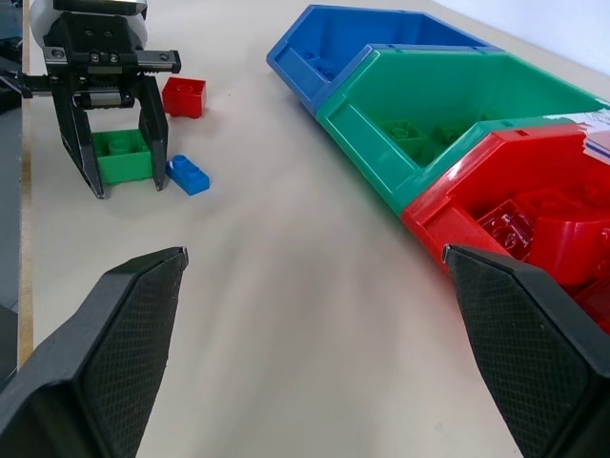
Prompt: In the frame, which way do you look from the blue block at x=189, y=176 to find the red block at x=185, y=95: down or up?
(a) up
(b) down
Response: (a)

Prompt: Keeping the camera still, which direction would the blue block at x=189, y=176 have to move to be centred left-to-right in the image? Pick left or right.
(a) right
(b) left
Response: (a)

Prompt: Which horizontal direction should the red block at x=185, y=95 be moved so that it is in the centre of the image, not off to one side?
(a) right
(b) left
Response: (a)

